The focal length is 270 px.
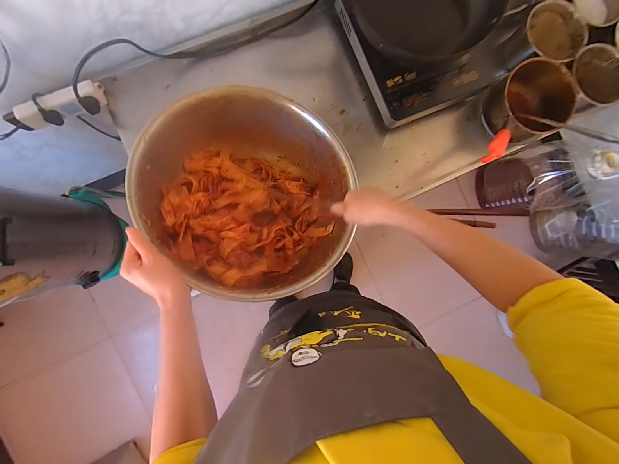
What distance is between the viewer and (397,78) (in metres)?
0.61

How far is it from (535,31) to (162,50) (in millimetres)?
877

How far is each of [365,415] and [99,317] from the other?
4.794ft

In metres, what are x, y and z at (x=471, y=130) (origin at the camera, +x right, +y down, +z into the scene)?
(0.447, -0.281, 0.742)

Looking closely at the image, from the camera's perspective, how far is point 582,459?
133 mm

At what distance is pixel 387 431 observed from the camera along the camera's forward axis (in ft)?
0.55

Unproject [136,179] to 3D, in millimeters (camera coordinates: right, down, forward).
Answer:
(-262, -79, 408)

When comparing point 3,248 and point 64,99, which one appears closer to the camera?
point 3,248

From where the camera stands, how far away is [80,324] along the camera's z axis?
1251 mm

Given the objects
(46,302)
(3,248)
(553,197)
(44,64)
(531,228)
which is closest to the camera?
(3,248)

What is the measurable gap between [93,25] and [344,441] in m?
0.77

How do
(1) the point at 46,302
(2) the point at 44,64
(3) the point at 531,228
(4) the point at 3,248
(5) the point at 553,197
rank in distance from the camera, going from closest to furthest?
1. (4) the point at 3,248
2. (2) the point at 44,64
3. (5) the point at 553,197
4. (1) the point at 46,302
5. (3) the point at 531,228

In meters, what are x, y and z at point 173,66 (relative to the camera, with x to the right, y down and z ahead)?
(-0.322, -0.393, 0.640)

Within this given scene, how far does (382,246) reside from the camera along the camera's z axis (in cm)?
122.1

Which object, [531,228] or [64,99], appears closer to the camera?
[64,99]

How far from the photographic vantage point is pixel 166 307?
1.155 feet

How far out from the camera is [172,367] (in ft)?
1.09

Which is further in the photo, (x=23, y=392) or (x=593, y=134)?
(x=23, y=392)

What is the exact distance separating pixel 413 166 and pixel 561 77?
0.35 metres

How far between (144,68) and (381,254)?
1.05 m

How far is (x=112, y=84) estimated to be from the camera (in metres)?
0.63

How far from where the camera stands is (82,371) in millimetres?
1337

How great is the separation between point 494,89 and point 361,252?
79.9 cm
